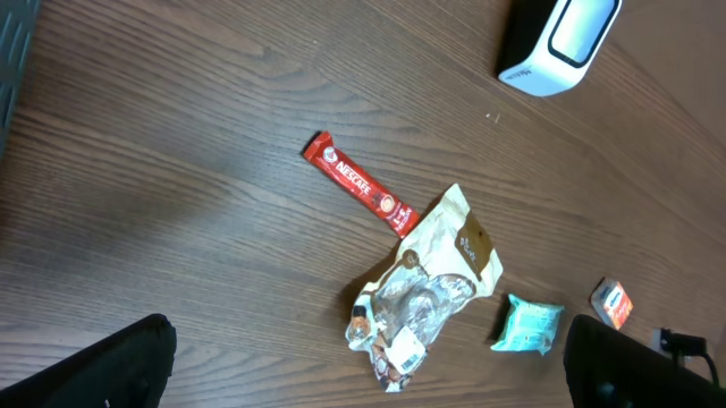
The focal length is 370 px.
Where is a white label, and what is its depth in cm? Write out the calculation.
Pixel: (406, 350)
Edges: (392, 364), (417, 339)
Size in pixels = sqrt((417 - 392)^2 + (364 - 339)^2) = 35 px
Actual size ≈ 4.0 cm
Depth = focal length * actual size / size in pixels = 370 * 4.0 / 35 = 42.3 cm
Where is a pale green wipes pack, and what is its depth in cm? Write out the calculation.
Pixel: (533, 317)
Edges: (520, 350), (535, 302)
Size in pixels = sqrt((535 - 520)^2 + (350 - 302)^2) = 50 px
Actual size ≈ 7.3 cm
Depth = focal length * actual size / size in pixels = 370 * 7.3 / 50 = 54.0 cm
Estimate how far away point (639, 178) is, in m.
0.63
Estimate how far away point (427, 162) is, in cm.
43.1
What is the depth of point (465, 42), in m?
0.43
